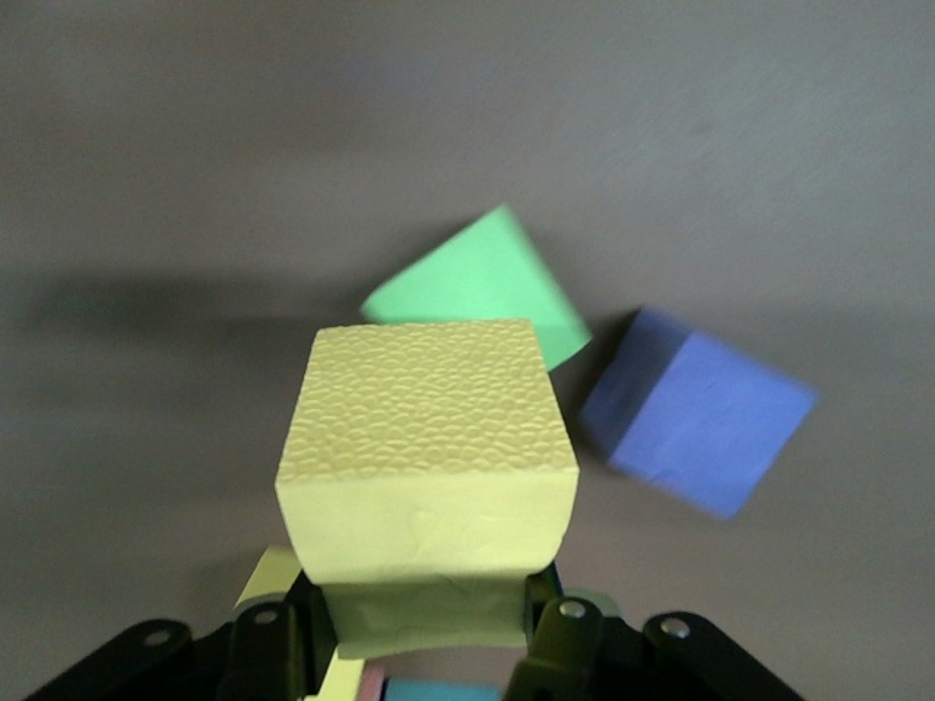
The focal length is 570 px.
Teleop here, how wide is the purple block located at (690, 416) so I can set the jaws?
7.7 cm
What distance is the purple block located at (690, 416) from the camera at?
21.5 cm
